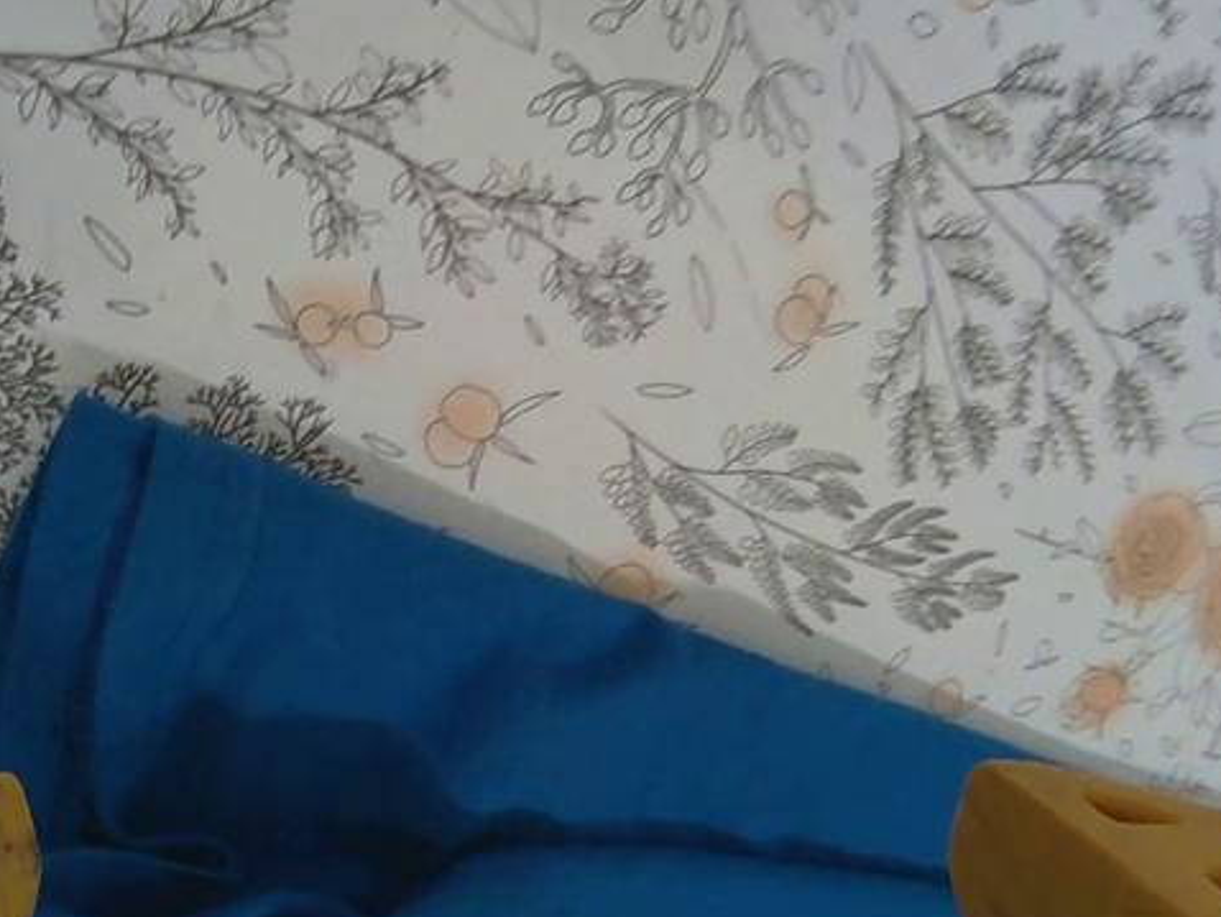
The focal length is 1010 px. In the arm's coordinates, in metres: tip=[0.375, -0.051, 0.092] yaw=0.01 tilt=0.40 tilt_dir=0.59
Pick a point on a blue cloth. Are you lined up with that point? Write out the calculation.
Blue cloth: at (384, 790)
Where the gripper would land: (341, 572)
Gap right in the picture: about 0.007 m
Gap up in the picture: about -0.043 m
Picture right, in the arm's axes = (cos(yaw), sin(yaw)) = (cos(0.01), sin(0.01)) = (1.000, 0.010)
Picture up, in the arm's axes = (-sin(yaw), cos(yaw)) = (-0.010, 1.000)
Move = gap right * picture right + gap up * picture up = 0.007 * (1.000, 0.010) + (-0.043) * (-0.010, 1.000) = (0.007, -0.043) m
Target = tip + move = (0.375, -0.051) + (0.007, -0.043) = (0.382, -0.094) m
Distance to move = sqrt(0.007^2 + (-0.043)^2) = 0.044 m
Lined up (within 0.02 m)? 0.044 >= 0.02, so no
